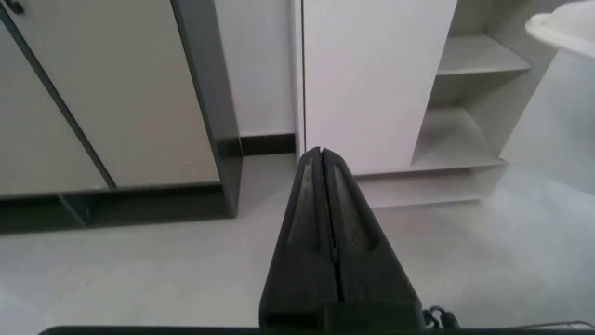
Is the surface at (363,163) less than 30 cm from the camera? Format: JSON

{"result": false}

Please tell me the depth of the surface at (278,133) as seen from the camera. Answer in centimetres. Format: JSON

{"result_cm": 89.2}

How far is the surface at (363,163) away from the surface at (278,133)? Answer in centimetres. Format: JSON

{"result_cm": 32.5}

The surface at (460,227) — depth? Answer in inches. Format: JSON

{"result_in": 28.6}

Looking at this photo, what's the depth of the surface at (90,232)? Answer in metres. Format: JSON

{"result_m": 0.728}

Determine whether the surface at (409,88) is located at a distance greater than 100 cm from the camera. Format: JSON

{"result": false}

